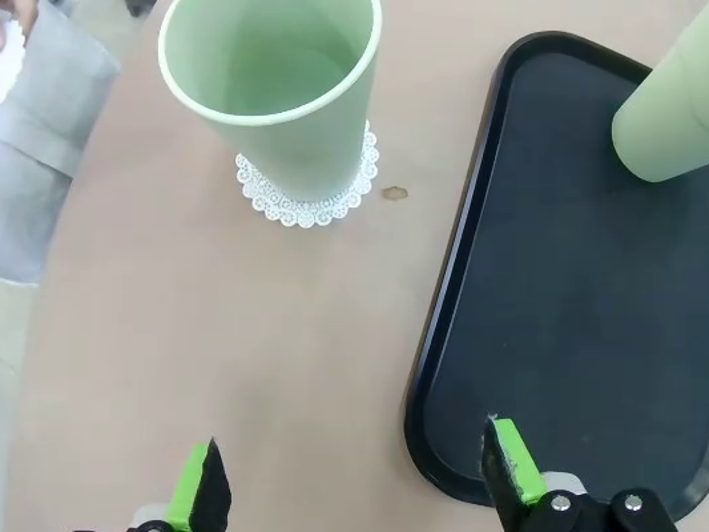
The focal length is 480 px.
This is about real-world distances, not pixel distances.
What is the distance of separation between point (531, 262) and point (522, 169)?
0.07m

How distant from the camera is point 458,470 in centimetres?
29.1

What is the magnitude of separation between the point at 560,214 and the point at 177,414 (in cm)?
29.5

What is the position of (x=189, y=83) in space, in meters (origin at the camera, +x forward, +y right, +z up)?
(0.187, -0.070, 0.078)

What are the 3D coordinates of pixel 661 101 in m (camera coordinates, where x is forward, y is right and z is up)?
(0.240, 0.186, 0.101)

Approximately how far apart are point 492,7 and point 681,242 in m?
0.23

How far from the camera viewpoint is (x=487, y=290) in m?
0.30

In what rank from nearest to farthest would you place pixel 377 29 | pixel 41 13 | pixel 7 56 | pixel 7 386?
pixel 377 29, pixel 7 56, pixel 41 13, pixel 7 386

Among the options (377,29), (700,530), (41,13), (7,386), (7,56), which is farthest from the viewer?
(7,386)

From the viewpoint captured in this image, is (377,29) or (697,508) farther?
(697,508)

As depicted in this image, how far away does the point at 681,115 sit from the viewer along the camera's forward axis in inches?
8.85

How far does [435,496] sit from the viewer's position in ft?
0.96

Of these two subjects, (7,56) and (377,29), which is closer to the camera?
(377,29)

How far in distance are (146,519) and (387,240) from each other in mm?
245

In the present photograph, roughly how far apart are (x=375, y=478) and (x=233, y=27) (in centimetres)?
27.7

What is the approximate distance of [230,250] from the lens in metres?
0.31

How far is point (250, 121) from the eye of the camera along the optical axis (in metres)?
0.16

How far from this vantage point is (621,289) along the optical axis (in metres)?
0.30

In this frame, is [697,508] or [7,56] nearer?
[7,56]

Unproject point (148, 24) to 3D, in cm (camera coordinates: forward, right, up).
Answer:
(33.8, -16.9, 19.9)

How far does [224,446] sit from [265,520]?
0.194ft

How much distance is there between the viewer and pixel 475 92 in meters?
0.33

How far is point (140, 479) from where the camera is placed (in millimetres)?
296
